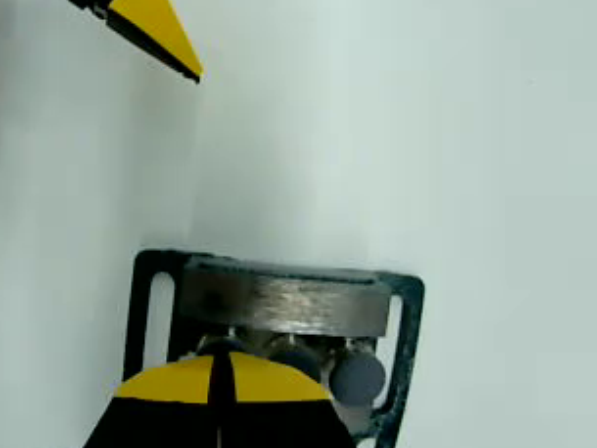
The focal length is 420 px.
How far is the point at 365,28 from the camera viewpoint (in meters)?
0.21

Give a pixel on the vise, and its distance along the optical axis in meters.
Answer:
(151, 290), 0.187 meters

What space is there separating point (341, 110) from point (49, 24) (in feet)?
0.57

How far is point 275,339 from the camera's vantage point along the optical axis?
14.9 centimetres

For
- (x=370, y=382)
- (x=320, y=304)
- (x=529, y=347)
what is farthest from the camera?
(x=529, y=347)

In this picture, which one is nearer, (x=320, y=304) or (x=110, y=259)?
(x=320, y=304)

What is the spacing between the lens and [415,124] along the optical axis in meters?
0.21

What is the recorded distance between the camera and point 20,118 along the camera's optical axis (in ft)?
0.61

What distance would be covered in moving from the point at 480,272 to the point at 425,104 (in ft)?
0.30

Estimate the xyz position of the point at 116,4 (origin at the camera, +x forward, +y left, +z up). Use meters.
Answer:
(0.122, 0.063, 0.078)

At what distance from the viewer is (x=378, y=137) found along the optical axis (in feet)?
0.67

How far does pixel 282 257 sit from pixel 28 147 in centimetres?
14.6

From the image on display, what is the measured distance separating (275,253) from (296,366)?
2.79 inches

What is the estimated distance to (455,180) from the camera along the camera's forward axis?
0.678 ft

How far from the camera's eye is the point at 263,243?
0.20 m

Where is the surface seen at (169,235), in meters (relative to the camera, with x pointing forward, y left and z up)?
(0.191, 0.061, -0.006)

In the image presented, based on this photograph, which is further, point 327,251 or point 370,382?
point 327,251

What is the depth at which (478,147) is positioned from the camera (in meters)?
0.21
